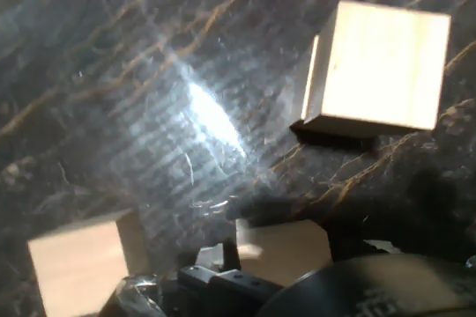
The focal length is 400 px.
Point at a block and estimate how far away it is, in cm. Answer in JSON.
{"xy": [90, 252], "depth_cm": 20.2}
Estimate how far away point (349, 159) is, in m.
0.25
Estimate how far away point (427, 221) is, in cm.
25.3
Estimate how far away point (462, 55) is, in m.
0.26
